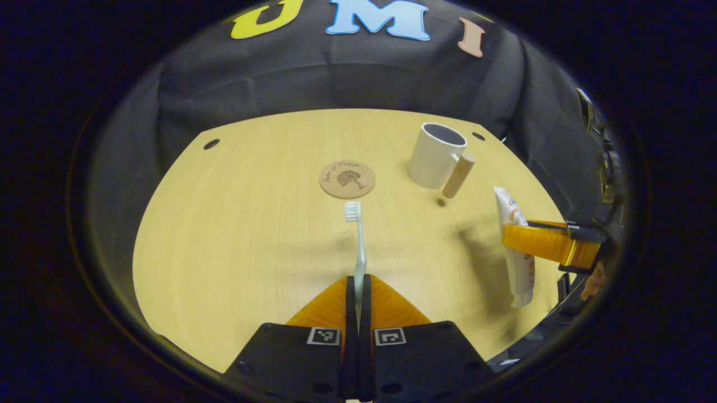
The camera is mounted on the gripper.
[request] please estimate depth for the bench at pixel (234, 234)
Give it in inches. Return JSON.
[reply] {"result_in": 9.2}
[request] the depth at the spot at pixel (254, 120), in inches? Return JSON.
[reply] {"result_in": 19.8}
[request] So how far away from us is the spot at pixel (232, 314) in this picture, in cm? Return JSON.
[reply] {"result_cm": 15.2}
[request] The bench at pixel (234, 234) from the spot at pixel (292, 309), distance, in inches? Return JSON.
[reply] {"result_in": 6.2}
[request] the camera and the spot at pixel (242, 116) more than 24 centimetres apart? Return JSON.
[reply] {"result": true}
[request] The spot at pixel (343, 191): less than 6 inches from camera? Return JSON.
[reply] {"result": false}
